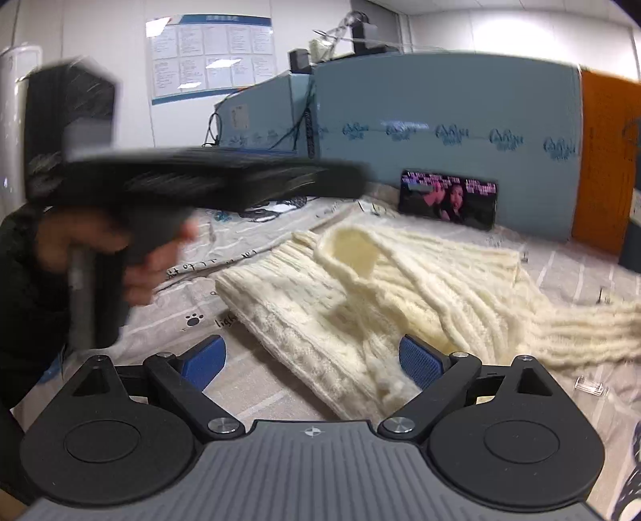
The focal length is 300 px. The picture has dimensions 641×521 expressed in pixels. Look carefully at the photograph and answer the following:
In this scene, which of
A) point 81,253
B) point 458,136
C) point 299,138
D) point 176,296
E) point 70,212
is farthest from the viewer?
point 299,138

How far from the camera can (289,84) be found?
0.556 metres

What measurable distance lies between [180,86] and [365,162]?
212.2cm

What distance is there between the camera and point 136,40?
1437 millimetres

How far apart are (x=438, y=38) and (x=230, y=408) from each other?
4528 millimetres

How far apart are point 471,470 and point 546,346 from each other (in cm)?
19.3

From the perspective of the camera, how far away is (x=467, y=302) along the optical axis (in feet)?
0.542

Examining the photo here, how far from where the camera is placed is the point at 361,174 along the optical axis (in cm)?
14.2

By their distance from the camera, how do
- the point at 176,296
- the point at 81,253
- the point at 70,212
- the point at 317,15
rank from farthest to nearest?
the point at 317,15 > the point at 176,296 > the point at 81,253 > the point at 70,212

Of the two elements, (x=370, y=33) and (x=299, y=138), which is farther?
(x=299, y=138)

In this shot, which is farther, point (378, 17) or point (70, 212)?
point (378, 17)

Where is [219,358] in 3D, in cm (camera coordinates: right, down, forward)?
(-4.0, 3.8, 11.8)

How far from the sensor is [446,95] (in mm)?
376

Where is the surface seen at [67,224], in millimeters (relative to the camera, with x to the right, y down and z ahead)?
(-130, -23, 115)

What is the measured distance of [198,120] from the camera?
6.705ft

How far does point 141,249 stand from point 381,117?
17.79 inches

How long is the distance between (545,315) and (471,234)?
0.701 feet

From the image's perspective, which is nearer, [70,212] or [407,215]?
[70,212]

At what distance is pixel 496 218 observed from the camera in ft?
1.342

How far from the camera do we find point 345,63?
1.467 feet

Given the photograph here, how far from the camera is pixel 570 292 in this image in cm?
21.7

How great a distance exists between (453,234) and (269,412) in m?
0.343

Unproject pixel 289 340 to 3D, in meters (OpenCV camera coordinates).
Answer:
(-0.016, 0.046, 0.184)
